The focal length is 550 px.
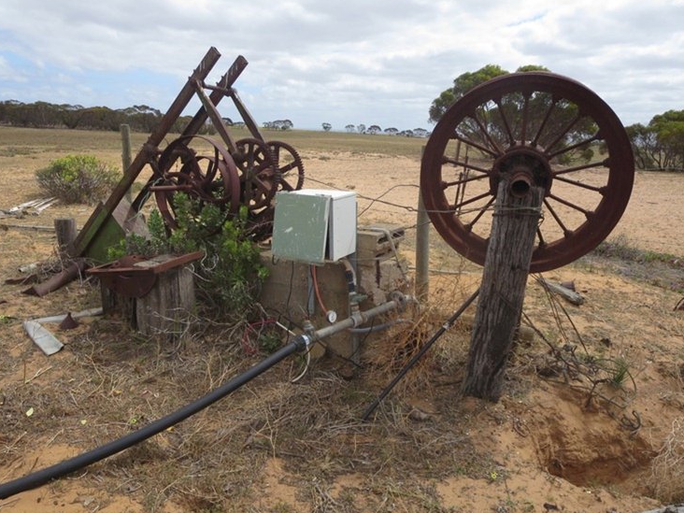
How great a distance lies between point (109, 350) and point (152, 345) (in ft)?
1.19

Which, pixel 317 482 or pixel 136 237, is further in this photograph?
pixel 136 237

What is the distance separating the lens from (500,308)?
3434mm

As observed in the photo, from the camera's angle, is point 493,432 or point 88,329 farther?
point 88,329

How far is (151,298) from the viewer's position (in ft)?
14.2

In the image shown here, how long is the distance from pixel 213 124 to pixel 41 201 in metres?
8.16

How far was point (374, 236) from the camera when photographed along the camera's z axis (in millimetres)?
3952

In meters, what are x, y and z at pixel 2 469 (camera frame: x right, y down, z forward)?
(-1.86, 1.17, 2.94)

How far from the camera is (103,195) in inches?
482

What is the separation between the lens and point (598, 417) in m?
3.84

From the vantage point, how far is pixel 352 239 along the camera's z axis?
12.5 ft

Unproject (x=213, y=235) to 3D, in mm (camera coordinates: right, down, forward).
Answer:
(-1099, -176, 4639)

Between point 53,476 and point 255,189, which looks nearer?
point 53,476

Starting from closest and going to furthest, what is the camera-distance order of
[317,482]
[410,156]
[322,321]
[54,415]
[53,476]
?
[53,476] → [317,482] → [54,415] → [322,321] → [410,156]

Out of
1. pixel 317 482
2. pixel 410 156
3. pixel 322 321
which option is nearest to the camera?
pixel 317 482

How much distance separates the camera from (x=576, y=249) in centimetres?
378

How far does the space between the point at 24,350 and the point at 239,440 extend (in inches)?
89.3

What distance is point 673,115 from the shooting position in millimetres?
26997

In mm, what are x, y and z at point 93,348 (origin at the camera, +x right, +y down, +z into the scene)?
(-2011, 742, 4374)

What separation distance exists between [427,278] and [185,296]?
7.02ft

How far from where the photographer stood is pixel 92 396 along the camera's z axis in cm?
366

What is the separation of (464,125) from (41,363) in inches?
149

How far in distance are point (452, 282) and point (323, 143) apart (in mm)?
48892
